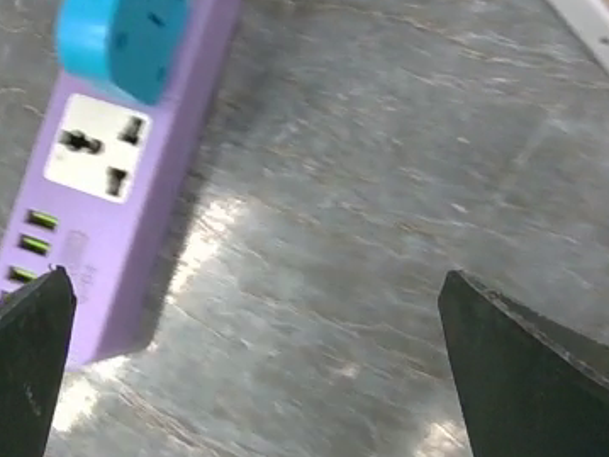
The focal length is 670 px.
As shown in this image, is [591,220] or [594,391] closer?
[594,391]

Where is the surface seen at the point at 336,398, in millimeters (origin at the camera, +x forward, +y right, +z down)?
(251, 12, 63)

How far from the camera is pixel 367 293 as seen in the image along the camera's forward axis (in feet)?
0.83

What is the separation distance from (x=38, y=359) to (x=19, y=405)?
0.01m

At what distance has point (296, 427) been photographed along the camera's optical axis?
0.25m

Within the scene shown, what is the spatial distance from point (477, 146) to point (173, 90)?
115 millimetres

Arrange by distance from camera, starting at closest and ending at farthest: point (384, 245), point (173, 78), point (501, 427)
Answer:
point (501, 427) → point (173, 78) → point (384, 245)

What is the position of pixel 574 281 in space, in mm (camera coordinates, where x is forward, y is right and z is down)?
(245, 97, 19)

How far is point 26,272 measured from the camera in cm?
23.7

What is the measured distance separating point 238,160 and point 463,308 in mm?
147

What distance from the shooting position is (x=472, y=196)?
0.25 meters

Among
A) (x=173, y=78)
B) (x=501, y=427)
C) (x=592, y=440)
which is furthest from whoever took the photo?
(x=173, y=78)

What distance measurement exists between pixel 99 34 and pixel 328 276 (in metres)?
0.12

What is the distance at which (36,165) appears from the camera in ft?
0.79

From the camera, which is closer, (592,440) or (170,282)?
(592,440)

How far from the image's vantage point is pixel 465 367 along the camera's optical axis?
0.14 m

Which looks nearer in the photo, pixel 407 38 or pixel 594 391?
pixel 594 391

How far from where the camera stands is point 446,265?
25.1 centimetres

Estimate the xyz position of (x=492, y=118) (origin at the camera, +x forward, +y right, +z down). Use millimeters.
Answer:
(254, 71, -42)

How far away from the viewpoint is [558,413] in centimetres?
9.3

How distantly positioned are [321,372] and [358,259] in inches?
1.76

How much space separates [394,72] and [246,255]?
9.2 centimetres

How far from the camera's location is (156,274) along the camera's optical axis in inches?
10.35
